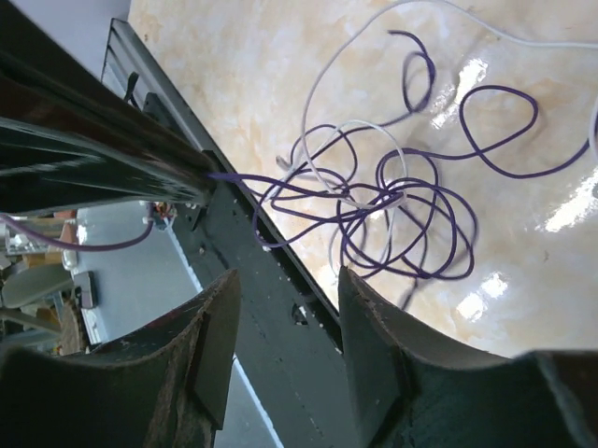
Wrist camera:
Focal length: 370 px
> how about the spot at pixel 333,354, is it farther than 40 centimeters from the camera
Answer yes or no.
no
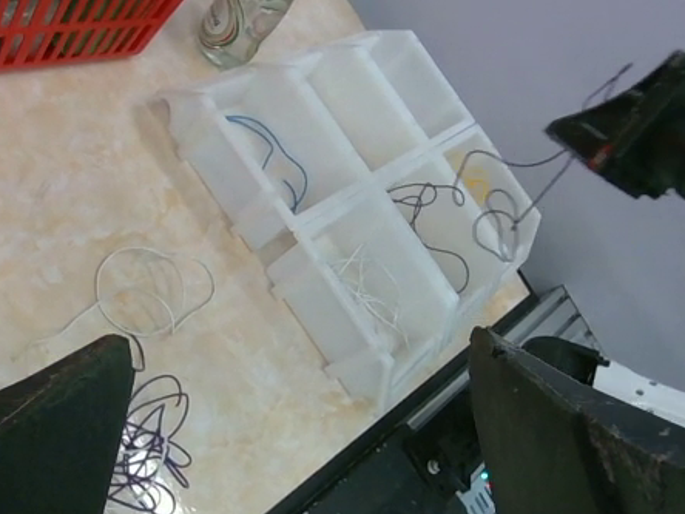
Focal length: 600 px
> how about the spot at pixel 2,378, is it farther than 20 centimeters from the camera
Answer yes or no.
yes
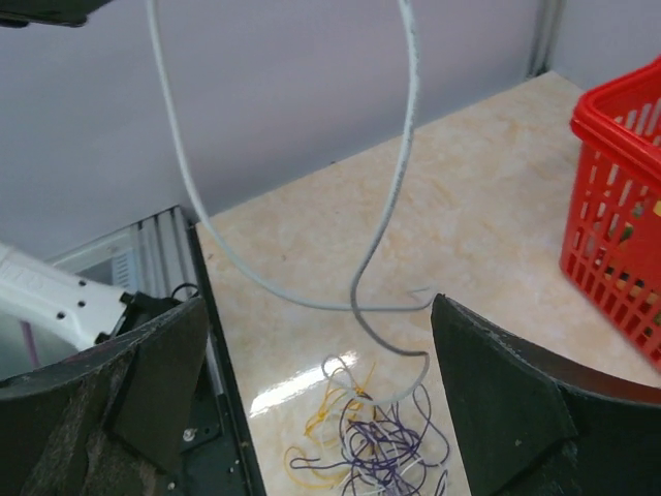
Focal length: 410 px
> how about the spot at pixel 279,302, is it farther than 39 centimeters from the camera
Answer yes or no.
yes
